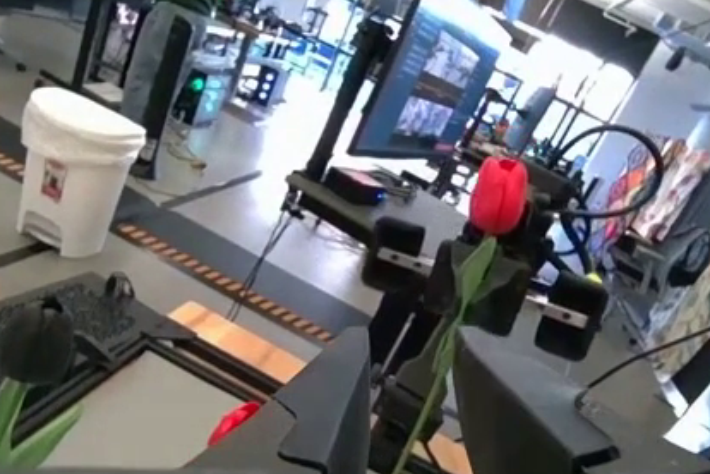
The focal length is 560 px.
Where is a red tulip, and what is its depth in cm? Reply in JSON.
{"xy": [498, 201], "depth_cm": 33.7}
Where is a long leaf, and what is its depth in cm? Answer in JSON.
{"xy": [2, 411], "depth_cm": 29.1}
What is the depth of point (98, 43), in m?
3.816
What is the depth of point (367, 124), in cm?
119.1
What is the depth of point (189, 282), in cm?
262.7
